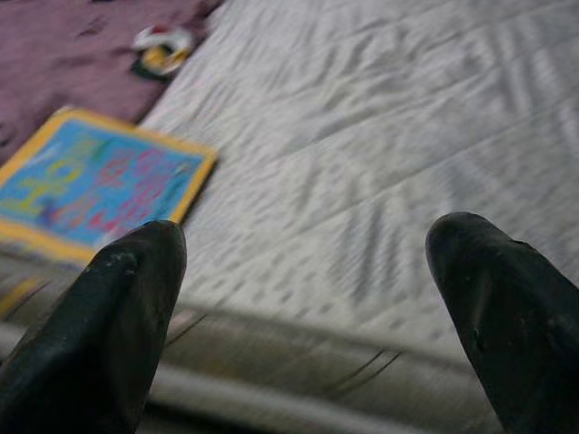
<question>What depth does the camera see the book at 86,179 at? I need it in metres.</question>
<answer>0.38 m</answer>
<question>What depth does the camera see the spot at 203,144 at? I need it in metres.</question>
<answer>0.44 m</answer>
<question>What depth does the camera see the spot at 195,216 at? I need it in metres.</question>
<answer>0.37 m</answer>
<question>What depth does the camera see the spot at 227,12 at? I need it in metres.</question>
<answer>0.68 m</answer>
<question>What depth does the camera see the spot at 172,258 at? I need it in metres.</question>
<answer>0.09 m</answer>
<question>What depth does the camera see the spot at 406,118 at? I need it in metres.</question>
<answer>0.45 m</answer>
